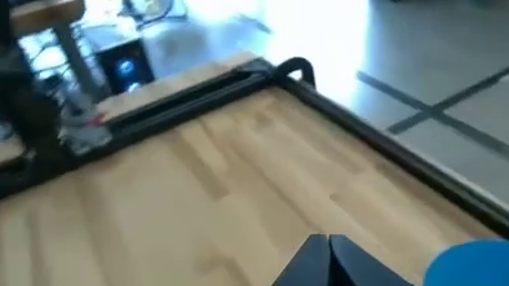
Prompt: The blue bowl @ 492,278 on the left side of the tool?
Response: no

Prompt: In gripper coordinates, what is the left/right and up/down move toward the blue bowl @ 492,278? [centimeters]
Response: Go 15.9 cm to the right and 14.8 cm down.

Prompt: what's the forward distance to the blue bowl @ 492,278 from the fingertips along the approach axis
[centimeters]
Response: The blue bowl @ 492,278 is 21.6 cm ahead.

